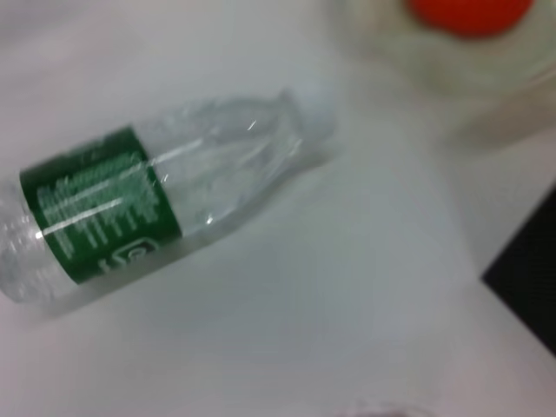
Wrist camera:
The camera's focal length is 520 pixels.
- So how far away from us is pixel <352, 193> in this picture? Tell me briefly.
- Around 307 millimeters.
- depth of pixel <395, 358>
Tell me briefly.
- It's roughly 262 millimeters from the lens.
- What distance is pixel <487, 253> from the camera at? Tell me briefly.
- 287 millimeters.
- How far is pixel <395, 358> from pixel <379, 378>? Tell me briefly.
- Approximately 13 millimeters.
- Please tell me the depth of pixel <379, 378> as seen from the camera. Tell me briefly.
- 257 millimeters or so.
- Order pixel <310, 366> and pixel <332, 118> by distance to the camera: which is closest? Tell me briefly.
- Pixel <310, 366>.
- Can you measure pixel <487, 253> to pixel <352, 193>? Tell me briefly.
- About 80 millimeters, straight-line.
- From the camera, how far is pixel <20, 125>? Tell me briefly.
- Estimated at 337 millimeters.
